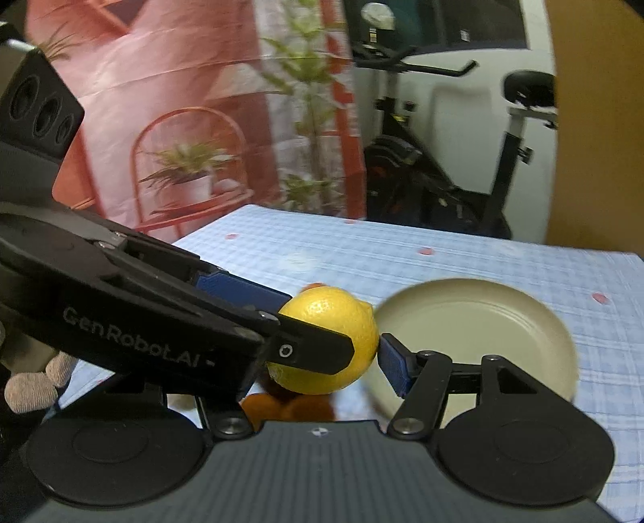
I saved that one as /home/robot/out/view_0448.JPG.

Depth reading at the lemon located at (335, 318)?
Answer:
5.0 in.
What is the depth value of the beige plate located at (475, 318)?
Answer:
10.7 in.
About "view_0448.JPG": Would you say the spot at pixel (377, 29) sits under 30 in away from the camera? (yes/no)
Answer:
No.
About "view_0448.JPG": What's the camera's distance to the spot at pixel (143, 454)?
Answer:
1.7 in.
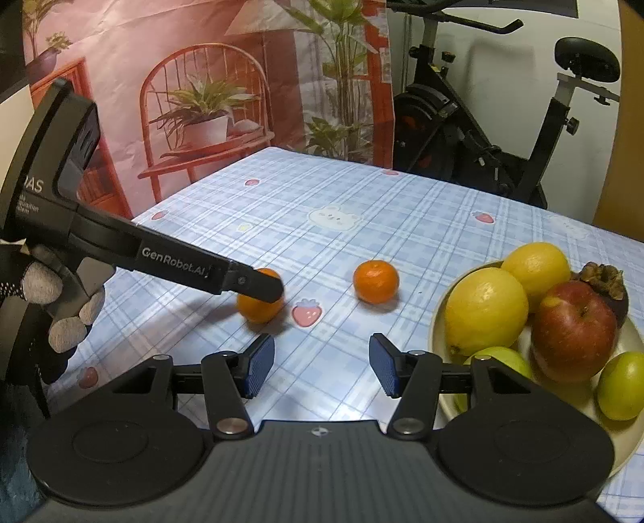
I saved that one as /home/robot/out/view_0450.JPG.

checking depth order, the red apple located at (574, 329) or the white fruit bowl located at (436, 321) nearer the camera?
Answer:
The red apple.
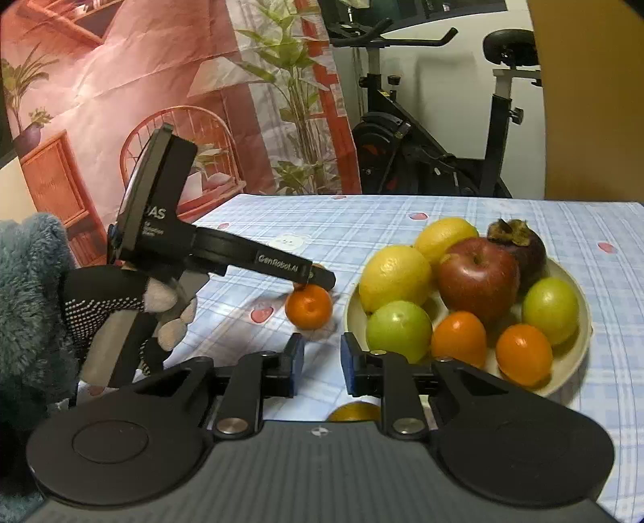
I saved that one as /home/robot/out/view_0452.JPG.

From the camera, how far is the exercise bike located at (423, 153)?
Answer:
33.5 in.
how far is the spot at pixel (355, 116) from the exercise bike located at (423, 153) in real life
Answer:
31.2 in.
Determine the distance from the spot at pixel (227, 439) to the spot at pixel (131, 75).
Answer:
42.6 in.
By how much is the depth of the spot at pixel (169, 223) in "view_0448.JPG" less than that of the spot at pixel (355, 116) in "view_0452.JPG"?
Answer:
21.1 in.
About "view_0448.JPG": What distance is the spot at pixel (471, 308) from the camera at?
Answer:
11.1 in.
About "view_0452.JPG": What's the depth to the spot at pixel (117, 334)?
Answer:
6.2 in.
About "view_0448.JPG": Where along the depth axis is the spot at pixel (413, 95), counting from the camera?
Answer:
50.8 in.
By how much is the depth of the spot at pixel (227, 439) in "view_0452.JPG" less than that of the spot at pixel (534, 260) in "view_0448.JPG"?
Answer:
12.1 in.
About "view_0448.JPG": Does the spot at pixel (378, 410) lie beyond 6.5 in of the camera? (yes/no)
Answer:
Yes.
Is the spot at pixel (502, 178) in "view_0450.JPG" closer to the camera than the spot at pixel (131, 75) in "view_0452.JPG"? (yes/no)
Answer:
No.
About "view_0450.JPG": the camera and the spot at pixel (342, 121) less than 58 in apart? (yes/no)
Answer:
Yes.
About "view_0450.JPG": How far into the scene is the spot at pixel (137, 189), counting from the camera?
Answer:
31.8 in.
